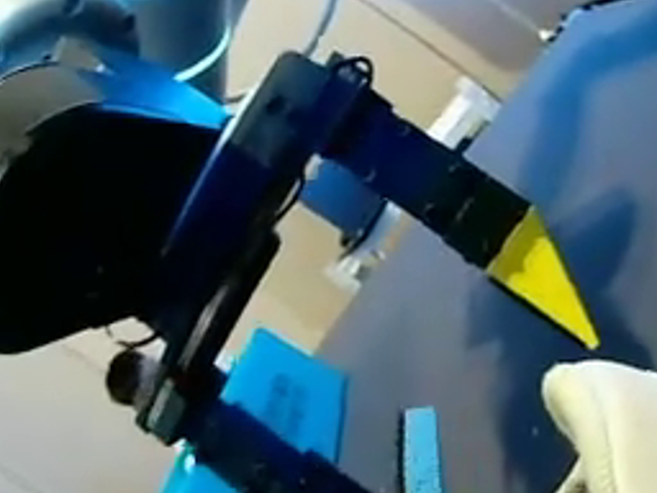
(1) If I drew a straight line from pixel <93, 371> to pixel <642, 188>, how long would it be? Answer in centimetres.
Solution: 247 centimetres
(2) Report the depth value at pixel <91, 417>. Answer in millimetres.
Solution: 2103 millimetres
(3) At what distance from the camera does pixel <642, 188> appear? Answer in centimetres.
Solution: 32 centimetres
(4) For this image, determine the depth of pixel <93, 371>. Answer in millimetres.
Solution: 2320 millimetres
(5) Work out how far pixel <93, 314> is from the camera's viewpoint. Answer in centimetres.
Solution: 14 centimetres
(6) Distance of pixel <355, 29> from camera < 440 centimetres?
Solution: yes
